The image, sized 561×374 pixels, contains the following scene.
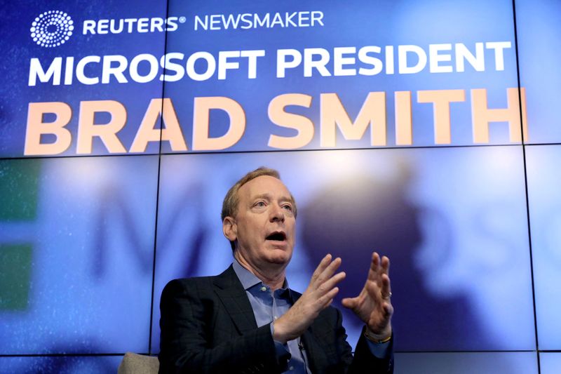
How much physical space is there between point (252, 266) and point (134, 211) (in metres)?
0.99

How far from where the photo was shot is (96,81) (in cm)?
359

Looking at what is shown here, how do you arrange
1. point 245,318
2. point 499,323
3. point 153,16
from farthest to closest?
1. point 153,16
2. point 499,323
3. point 245,318

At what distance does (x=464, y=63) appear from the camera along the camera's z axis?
344cm

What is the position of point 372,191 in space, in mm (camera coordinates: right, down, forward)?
(402, 22, 3316)

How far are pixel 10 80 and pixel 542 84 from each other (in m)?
2.48

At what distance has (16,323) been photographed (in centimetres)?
328

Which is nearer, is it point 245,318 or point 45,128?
point 245,318

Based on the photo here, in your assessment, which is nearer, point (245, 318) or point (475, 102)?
point (245, 318)

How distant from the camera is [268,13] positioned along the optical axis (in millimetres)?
3623

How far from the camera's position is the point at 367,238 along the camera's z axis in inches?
128

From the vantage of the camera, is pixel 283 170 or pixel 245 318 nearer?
pixel 245 318

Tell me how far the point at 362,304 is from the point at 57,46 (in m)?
2.23

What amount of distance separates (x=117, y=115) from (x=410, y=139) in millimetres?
1348

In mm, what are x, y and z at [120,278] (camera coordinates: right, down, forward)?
(-698, 397, 3293)

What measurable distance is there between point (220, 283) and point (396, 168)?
3.88 feet

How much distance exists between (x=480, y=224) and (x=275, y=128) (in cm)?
100

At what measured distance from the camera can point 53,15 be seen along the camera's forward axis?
146 inches

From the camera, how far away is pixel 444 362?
3.10m

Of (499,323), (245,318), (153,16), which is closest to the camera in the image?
(245,318)

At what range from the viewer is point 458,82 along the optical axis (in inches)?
135

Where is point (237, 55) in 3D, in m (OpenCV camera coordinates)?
(-0.20, -0.62, 3.56)

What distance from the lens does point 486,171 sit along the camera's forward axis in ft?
10.8
